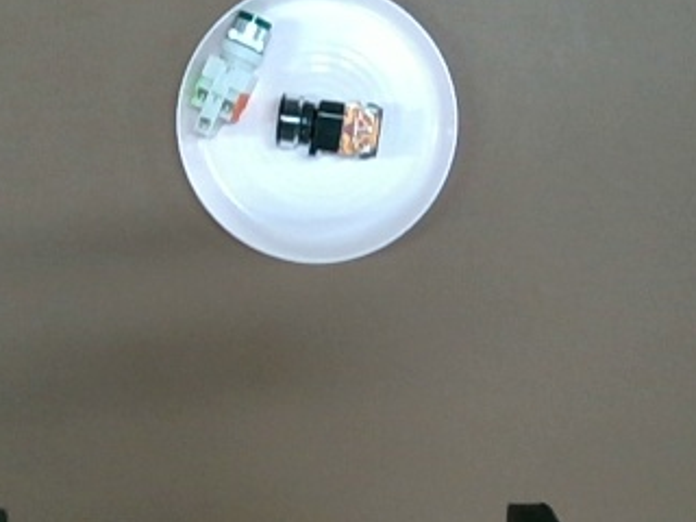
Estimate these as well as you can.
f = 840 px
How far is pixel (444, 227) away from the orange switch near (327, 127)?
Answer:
10.8 centimetres
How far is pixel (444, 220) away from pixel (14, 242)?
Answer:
30.0 centimetres
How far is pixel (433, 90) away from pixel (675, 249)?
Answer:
19.6 centimetres
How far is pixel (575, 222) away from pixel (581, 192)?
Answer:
2.1 centimetres
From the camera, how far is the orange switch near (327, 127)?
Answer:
53.7 centimetres
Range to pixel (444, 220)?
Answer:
57.5 centimetres
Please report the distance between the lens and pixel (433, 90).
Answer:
55.1 centimetres
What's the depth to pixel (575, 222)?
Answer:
57.4 centimetres
